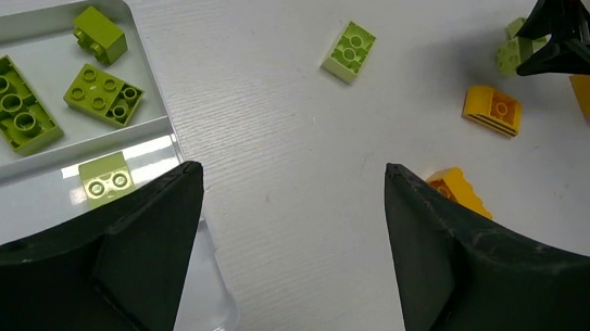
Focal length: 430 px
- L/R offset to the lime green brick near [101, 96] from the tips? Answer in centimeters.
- Should be 14.8 cm left.
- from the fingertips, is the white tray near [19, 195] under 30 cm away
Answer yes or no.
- Yes.
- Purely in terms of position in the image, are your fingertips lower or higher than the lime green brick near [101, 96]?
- The fingertips are lower in the image.
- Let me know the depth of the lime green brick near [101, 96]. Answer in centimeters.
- The camera is 31.5 cm from the lime green brick near [101, 96].
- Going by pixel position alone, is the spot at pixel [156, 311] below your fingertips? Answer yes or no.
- Yes.
